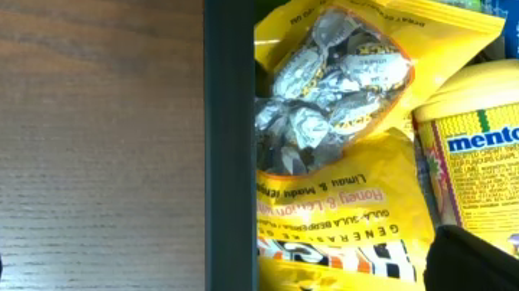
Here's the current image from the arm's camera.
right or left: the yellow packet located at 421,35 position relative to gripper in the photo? right
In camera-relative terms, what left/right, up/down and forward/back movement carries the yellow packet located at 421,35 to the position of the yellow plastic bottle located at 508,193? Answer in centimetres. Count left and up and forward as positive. -4.1, -6.5, +1.0
